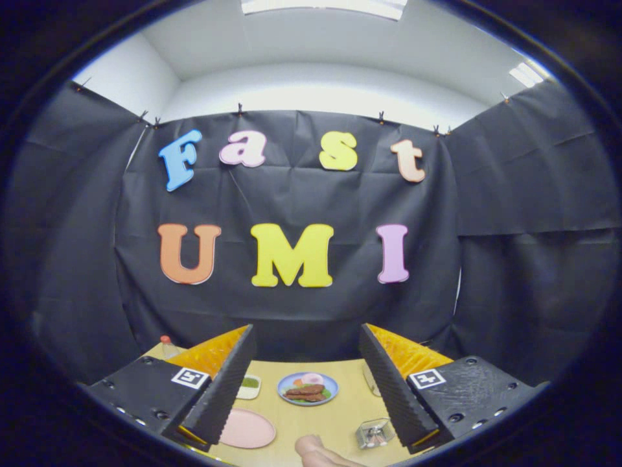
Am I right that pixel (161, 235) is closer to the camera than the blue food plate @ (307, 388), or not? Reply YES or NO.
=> NO
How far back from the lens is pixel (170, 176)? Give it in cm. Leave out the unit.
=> 89.0
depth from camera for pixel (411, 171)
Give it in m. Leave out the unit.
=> 1.003
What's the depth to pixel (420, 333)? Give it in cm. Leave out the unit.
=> 83.7
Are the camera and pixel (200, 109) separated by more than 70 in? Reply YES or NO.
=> NO
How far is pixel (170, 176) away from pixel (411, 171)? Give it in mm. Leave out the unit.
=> 1307
